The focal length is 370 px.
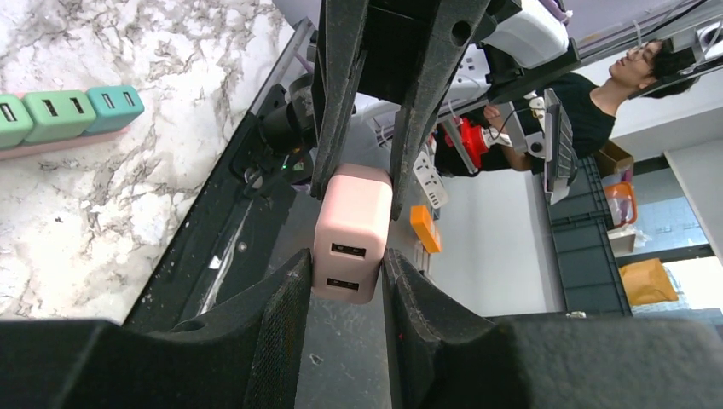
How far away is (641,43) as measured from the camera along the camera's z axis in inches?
24.17

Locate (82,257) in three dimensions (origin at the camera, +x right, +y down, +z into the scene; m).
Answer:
(-0.248, 0.043, 0.320)

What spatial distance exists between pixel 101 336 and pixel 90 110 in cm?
32.8

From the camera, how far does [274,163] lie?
0.54 metres

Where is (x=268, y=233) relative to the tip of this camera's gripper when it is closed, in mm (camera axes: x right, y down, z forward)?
(-125, 15, 359)

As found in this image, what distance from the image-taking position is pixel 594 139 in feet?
5.23

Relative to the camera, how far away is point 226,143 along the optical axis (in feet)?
1.60

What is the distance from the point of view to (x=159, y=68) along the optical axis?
430 millimetres

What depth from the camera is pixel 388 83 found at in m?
0.17

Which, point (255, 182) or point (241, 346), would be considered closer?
point (241, 346)

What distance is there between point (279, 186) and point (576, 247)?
2102 mm

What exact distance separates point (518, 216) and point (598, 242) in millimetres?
539

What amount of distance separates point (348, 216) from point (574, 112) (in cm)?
176.5

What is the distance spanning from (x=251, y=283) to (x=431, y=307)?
0.41 meters

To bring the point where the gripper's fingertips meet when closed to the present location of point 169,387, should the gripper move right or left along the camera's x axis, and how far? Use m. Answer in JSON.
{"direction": "left", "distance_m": 0.016}

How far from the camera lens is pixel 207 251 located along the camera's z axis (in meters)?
0.43

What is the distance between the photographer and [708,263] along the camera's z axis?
2007 millimetres

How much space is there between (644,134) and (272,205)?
9.076ft

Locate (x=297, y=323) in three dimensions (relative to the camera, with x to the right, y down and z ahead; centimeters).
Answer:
(-2.1, 3.5, 11.1)

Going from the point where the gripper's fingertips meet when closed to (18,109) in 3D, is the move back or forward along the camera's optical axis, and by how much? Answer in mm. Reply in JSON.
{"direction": "forward", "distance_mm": 98}

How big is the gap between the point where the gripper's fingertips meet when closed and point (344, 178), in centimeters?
3.1

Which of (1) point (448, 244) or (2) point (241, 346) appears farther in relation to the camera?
(1) point (448, 244)

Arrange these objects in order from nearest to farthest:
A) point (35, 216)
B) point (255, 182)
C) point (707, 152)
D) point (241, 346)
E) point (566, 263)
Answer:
point (241, 346), point (35, 216), point (255, 182), point (566, 263), point (707, 152)

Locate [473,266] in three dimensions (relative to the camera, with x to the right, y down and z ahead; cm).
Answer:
(72.9, 38.5, 248.2)

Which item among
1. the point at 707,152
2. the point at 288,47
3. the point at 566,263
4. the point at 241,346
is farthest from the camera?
the point at 707,152

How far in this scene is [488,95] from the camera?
50.5cm

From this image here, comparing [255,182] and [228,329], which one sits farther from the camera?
[255,182]
